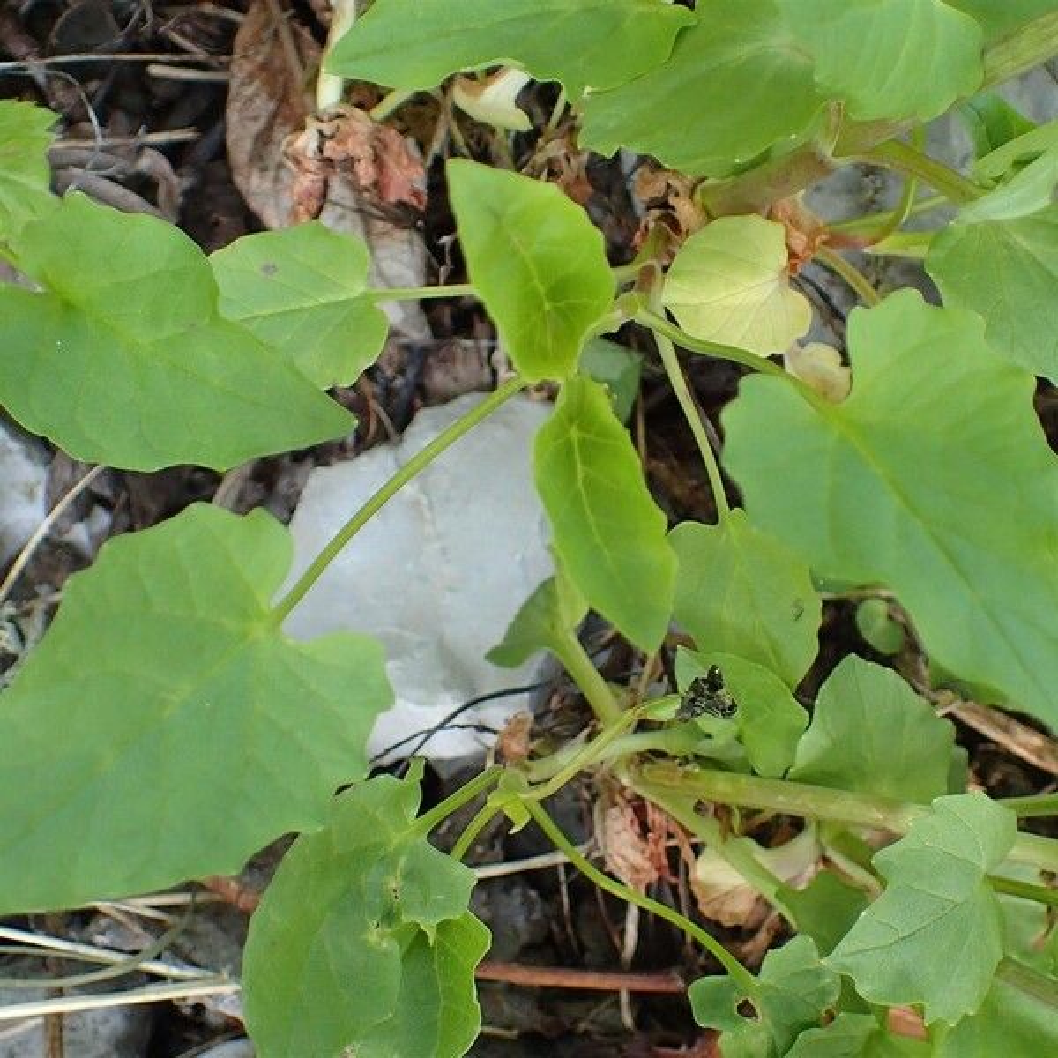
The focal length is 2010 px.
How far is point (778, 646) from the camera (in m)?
0.34
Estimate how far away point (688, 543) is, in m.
0.34
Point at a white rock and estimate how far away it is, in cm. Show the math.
Pixel: (434, 566)
Opposite edges: (399, 753), (452, 401)
Apparent size = sqrt((452 - 399)^2 + (753 - 401)^2) = 356 px
Physical size ≈ 7.2 cm
Depth = focal length * physical size / apparent size = 2010 * 7.2 / 356 = 40.7 cm
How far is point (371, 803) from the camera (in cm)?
32.8
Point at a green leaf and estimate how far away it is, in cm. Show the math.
Pixel: (605, 515)
Opposite edges: (563, 388), (648, 649)
Apparent size = sqrt((648 - 563)^2 + (649 - 388)^2) = 274 px
Physical size ≈ 4.0 cm
Depth = focal length * physical size / apparent size = 2010 * 4.0 / 274 = 29.3 cm
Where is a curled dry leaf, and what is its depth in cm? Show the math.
Pixel: (739, 893)
Opposite edges: (699, 903), (822, 849)
Apparent size = sqrt((822 - 699)^2 + (903 - 849)^2) = 134 px
Physical size ≈ 2.6 cm
Depth = focal length * physical size / apparent size = 2010 * 2.6 / 134 = 39.0 cm
